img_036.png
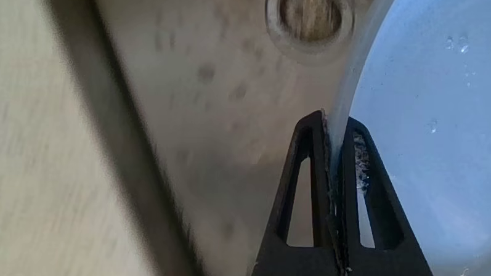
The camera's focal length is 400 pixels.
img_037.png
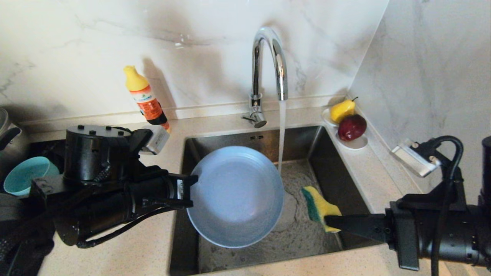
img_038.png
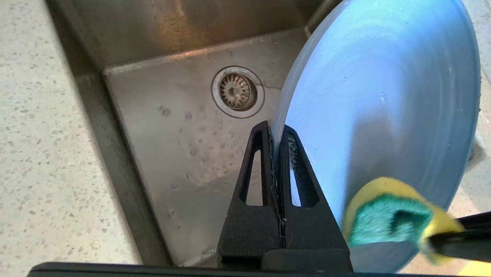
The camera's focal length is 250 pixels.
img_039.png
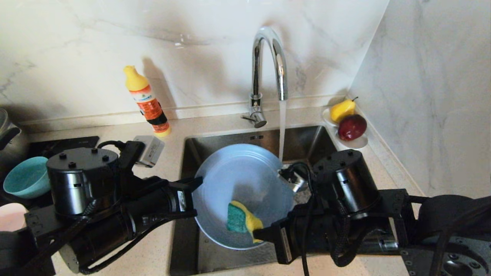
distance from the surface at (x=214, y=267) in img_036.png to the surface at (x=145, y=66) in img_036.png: 0.237 metres
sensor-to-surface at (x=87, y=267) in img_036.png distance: 0.230 metres
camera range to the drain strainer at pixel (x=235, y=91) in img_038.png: 0.541 metres
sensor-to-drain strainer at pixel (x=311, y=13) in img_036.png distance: 0.515 metres
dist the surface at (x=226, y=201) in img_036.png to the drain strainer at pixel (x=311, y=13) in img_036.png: 0.260 metres
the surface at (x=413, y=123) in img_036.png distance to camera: 0.153 metres
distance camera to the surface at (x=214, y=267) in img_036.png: 0.455 metres
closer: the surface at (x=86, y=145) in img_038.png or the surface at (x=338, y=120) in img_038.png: The surface at (x=338, y=120) in img_038.png
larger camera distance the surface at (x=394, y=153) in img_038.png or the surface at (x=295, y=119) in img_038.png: The surface at (x=394, y=153) in img_038.png
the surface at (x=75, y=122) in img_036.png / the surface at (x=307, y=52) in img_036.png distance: 0.337 metres
